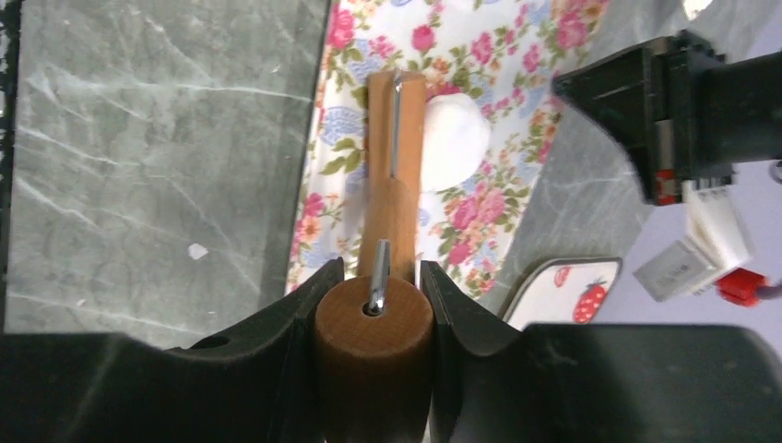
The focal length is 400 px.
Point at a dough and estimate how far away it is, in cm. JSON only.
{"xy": [457, 128], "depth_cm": 25.5}
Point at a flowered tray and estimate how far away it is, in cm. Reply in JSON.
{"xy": [490, 48], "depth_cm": 26.1}
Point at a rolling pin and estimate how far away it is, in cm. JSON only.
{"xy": [373, 314], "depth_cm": 10.0}
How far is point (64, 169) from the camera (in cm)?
16.2
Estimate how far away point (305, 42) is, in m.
0.195
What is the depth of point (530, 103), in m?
0.312
